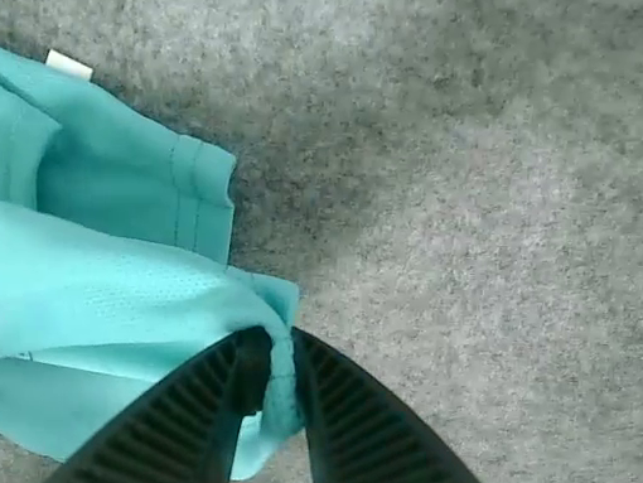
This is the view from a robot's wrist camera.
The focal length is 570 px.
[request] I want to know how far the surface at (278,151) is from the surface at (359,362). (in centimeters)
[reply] 9
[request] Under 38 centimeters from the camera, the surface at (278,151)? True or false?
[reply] True.
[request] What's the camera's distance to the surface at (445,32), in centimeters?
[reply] 17
